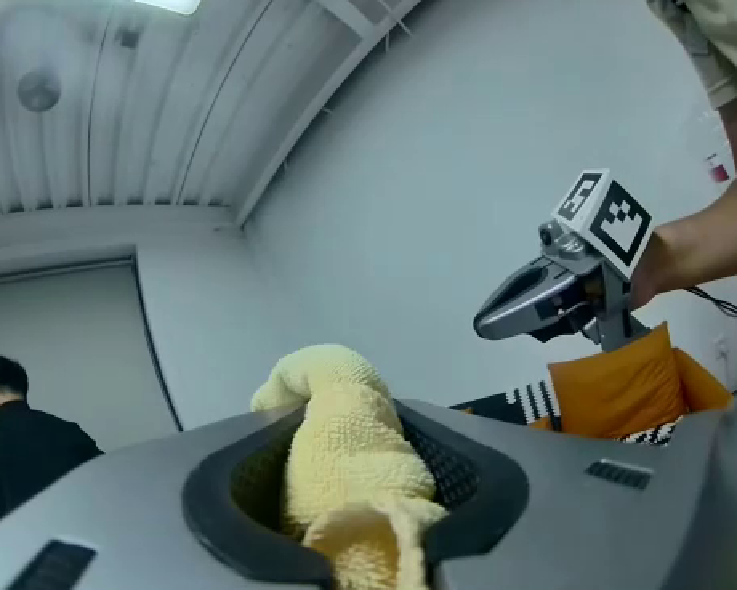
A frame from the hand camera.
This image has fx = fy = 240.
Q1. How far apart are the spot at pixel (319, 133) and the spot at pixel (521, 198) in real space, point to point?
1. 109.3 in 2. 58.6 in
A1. 2

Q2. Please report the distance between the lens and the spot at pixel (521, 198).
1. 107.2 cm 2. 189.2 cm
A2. 1

